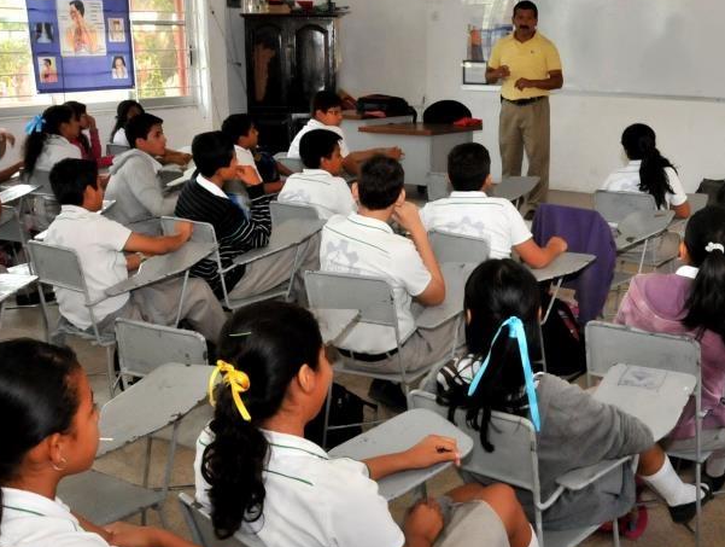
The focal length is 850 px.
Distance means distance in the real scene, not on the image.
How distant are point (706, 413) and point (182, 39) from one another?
7512mm

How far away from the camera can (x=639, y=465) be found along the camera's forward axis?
2202 mm

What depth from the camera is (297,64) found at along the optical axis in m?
8.75

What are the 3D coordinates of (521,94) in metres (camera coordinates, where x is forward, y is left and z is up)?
(6.73, -1.26, 1.41)

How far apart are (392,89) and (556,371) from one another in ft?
20.2

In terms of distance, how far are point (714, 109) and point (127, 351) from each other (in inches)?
230

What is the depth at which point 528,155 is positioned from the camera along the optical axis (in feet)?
22.6

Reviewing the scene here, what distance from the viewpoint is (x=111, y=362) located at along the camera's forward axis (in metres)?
3.24

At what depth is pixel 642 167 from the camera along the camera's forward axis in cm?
422

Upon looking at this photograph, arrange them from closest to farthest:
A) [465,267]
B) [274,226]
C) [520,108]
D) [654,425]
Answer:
[654,425] → [465,267] → [274,226] → [520,108]

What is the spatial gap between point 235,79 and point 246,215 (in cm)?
588

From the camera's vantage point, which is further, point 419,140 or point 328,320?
point 419,140

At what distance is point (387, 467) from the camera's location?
1.64 m

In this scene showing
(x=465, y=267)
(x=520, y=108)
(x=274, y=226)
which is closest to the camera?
(x=465, y=267)

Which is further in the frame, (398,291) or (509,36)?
(509,36)

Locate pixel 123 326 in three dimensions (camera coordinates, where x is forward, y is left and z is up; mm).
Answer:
(2456, 696, -155)

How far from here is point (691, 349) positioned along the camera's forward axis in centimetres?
210

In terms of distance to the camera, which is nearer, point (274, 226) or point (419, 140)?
point (274, 226)

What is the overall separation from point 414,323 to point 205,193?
1.25 m

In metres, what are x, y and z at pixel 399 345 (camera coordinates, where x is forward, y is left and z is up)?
(2.74, -0.12, -0.23)

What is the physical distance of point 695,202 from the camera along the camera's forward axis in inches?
171

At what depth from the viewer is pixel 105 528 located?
156cm

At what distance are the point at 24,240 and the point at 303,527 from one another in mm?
3479
